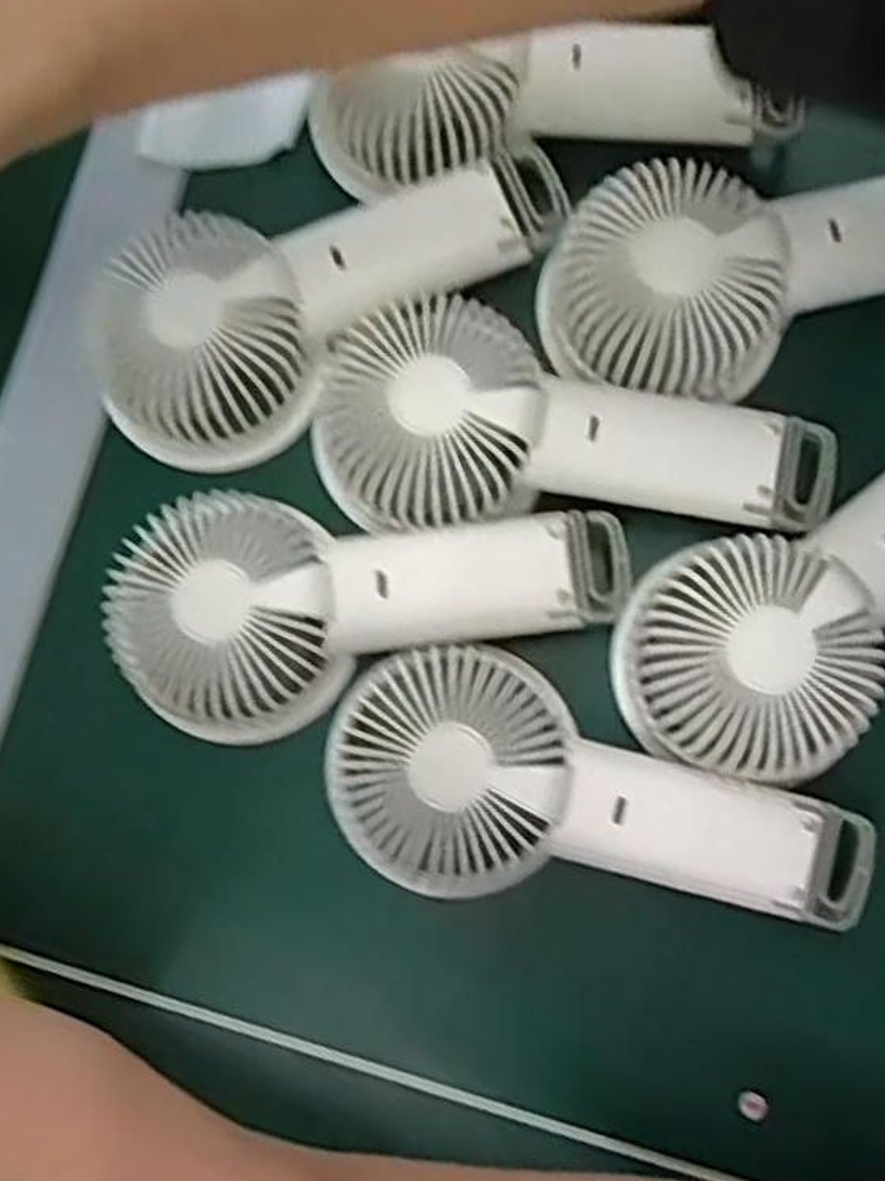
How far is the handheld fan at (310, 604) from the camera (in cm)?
35.7
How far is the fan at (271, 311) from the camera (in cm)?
37.8
